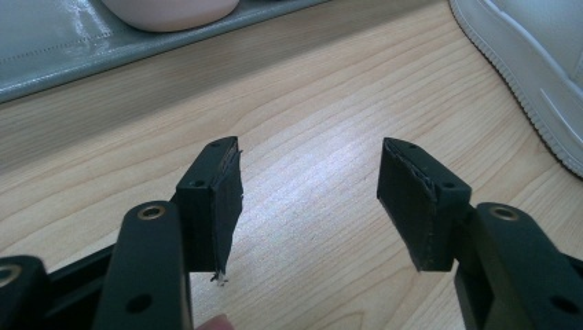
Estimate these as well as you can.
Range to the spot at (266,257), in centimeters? The spot at (266,257) sits about 14.7 centimeters away.
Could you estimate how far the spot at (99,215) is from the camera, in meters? About 0.144 meters from the camera.
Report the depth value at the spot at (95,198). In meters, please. Roughly 0.147 meters from the viewpoint.
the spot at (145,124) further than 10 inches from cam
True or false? false
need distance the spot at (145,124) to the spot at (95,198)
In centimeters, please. It's about 4.9 centimeters.
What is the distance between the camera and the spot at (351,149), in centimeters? About 18.8 centimeters.
